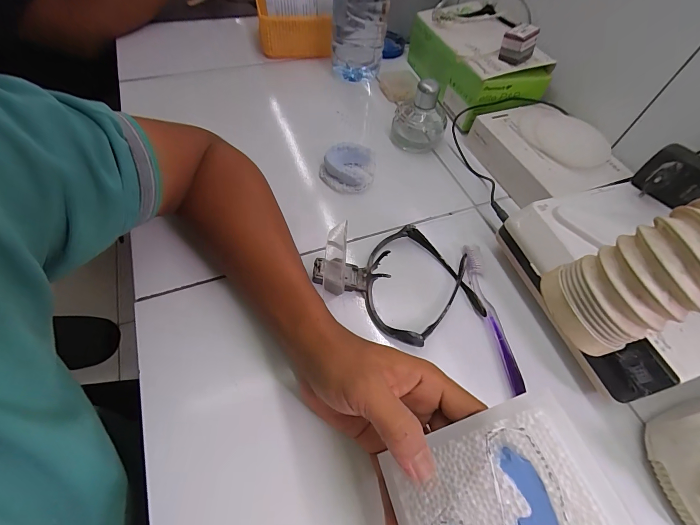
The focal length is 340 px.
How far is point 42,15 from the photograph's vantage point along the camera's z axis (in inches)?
21.96

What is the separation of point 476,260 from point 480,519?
243 millimetres

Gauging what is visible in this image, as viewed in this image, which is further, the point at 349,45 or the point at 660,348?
the point at 349,45

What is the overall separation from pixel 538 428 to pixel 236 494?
22.4cm

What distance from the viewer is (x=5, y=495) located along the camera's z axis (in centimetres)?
18.2

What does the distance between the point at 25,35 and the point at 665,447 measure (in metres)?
0.994

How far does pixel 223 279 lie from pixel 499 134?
1.257ft

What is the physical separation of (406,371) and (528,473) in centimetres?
8.9

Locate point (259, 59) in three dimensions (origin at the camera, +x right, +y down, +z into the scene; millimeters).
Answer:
(-163, -366, 609)

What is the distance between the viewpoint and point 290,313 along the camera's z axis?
0.280 m

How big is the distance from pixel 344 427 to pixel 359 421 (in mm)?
16

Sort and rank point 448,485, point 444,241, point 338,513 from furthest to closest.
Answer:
point 444,241 → point 338,513 → point 448,485

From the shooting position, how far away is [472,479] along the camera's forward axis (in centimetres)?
20.0

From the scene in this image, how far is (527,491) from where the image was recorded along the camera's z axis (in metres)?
0.189

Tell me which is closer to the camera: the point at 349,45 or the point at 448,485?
the point at 448,485

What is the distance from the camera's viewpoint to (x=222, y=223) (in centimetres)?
33.9

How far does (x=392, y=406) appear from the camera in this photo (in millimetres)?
206

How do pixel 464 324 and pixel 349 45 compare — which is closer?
pixel 464 324

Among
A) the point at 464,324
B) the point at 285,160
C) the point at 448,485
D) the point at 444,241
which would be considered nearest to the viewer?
the point at 448,485

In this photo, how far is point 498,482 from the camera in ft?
0.639

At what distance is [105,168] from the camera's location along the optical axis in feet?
0.774

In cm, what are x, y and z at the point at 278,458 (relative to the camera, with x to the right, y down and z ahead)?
(-5.8, 15.9, 27.4)

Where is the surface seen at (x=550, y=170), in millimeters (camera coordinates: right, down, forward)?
(248, -113, 417)
